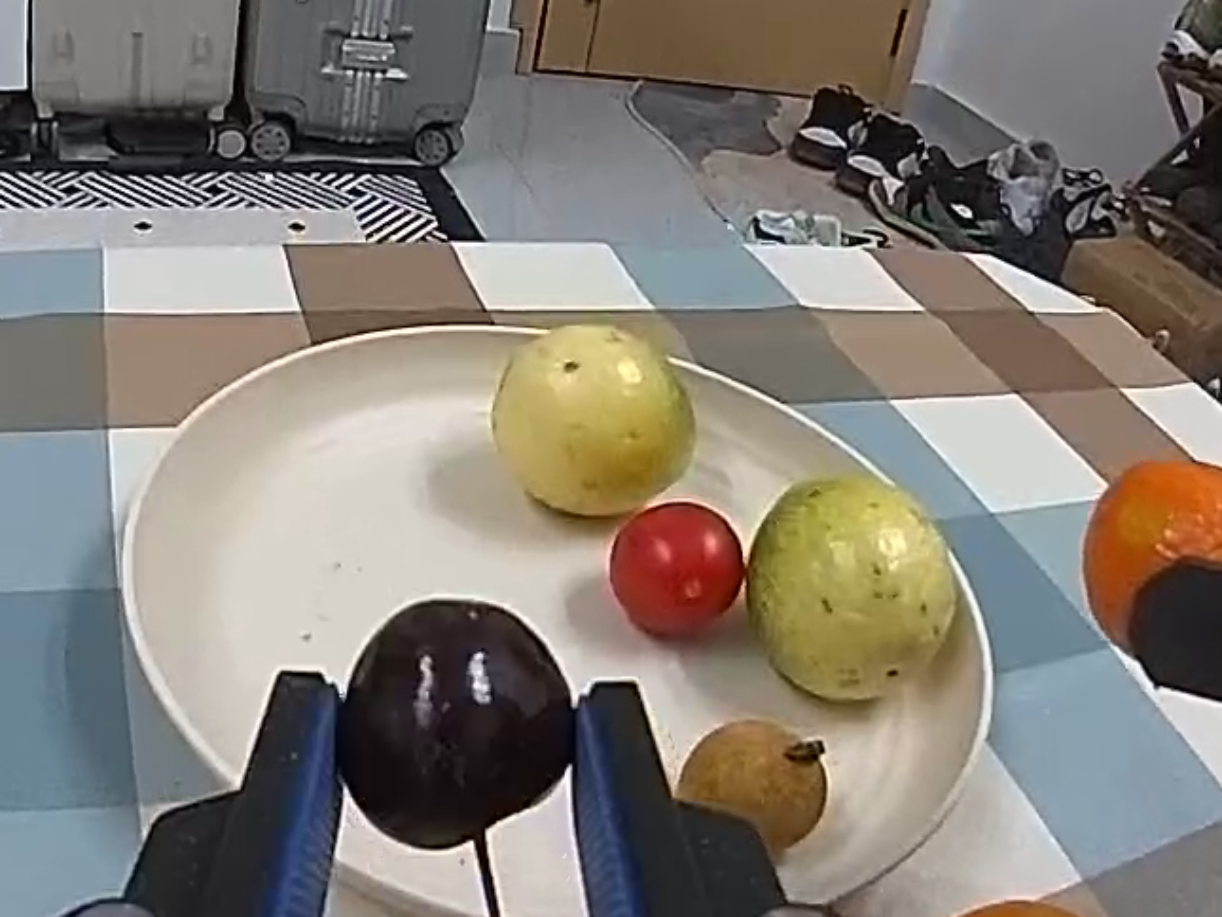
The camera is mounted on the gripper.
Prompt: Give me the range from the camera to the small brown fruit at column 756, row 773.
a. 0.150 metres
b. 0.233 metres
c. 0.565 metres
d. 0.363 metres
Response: b

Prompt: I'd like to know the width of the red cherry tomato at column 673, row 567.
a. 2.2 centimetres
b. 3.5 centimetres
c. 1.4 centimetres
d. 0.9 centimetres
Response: b

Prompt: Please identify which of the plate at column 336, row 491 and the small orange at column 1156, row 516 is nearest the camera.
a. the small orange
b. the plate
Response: a

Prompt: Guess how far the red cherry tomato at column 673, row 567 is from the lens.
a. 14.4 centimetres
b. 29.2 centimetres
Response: b

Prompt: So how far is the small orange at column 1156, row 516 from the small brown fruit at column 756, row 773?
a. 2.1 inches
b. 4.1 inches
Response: b

